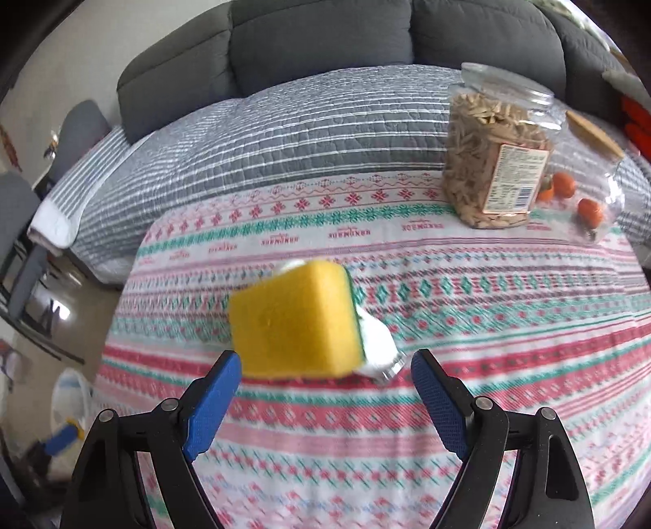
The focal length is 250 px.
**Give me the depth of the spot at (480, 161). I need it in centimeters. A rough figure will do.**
About 16 centimeters

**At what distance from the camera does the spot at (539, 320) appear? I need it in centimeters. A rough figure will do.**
About 15 centimeters

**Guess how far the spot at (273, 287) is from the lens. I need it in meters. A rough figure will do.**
About 0.14 meters

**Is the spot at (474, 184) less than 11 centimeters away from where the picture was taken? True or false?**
False

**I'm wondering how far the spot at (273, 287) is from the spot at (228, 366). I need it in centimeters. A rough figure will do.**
About 5 centimeters

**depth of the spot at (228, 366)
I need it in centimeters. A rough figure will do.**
About 10 centimeters

